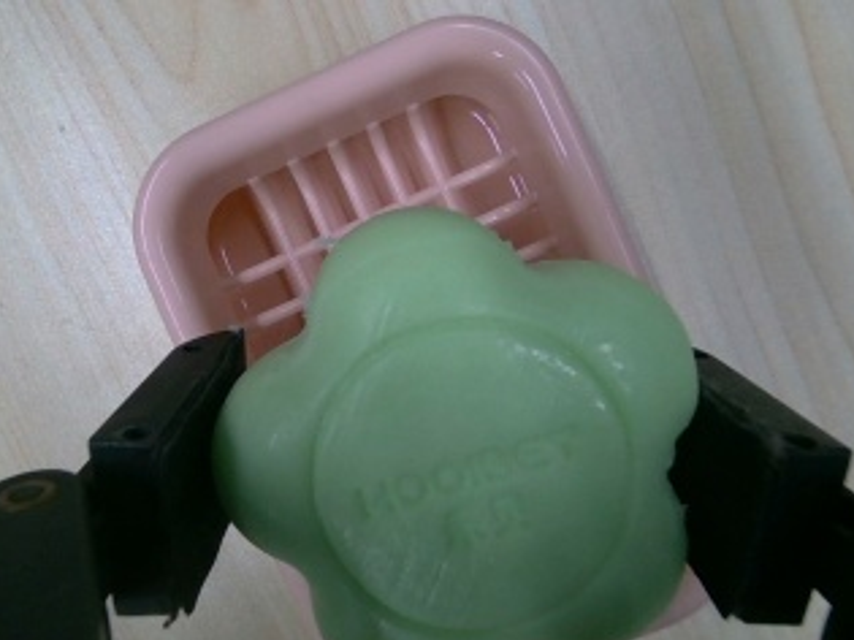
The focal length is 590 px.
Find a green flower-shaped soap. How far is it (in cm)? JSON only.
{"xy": [459, 448], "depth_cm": 6.7}
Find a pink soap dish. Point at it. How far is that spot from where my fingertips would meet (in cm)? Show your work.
Where the fingertips would meet: at (422, 359), depth ≈ 11.2 cm
Pink soap dish: at (183, 204), depth ≈ 11.0 cm
Ahead = object depth − fingertip depth = 11.0 − 11.2 = -0.2 cm
Right of the fingertips ≈ -4.5 cm
Down from the fingertips ≈ -2.9 cm
Total distance = √(ahead² + right² + down²) = √((-0.2)² + (-4.5)² + (-2.9)²) = 5.4 cm
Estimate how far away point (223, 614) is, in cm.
14.8
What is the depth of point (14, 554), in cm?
5.6
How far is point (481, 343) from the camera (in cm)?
6.7
